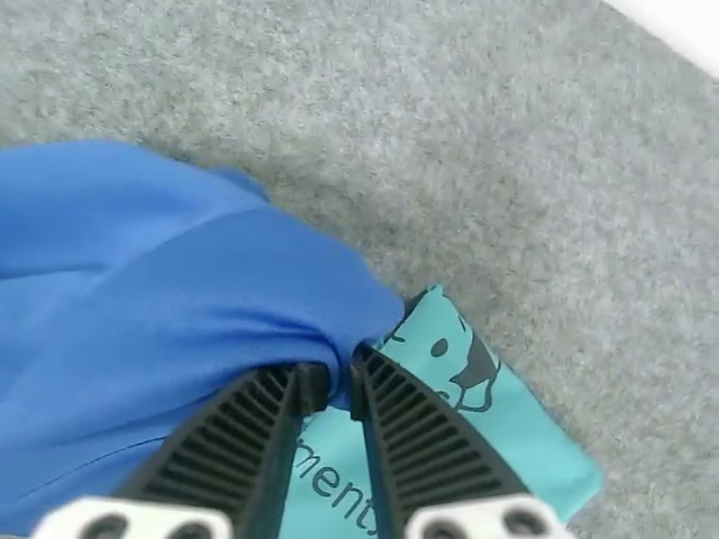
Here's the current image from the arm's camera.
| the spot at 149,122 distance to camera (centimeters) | 22.9 |
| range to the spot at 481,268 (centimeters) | 28.2 |
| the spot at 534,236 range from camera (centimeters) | 29.5 |
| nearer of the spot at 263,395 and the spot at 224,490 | spot at 224,490 |
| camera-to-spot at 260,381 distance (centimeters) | 11.6 |
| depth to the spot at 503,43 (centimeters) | 29.8 |
